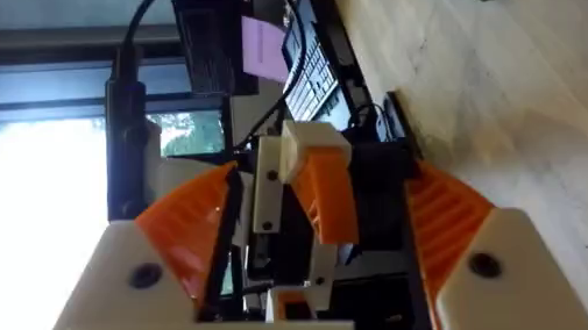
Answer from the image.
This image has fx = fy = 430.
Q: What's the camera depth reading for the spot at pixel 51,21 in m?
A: 3.47 m
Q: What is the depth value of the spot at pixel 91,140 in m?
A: 3.50 m
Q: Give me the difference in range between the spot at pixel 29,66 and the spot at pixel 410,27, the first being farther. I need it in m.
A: 3.01 m
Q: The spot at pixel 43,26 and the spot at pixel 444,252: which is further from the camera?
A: The spot at pixel 43,26
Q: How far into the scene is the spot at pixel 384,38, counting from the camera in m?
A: 0.56 m
